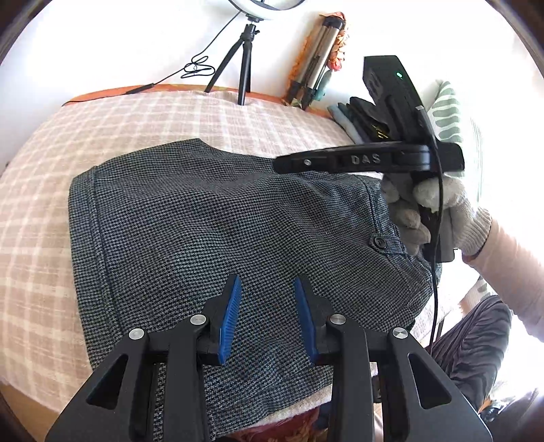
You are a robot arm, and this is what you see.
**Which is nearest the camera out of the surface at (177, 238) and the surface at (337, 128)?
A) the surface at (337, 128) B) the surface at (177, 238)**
B)

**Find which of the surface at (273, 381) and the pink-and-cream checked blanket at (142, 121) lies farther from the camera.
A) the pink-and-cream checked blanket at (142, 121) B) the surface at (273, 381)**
A)

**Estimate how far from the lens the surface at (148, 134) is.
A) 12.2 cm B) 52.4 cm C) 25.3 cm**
C)

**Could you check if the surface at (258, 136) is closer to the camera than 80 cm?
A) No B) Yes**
B)

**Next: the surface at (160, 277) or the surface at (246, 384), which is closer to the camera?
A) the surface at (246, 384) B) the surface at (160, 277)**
A)

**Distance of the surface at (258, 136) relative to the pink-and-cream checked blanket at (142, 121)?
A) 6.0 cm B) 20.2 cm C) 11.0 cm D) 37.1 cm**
B)

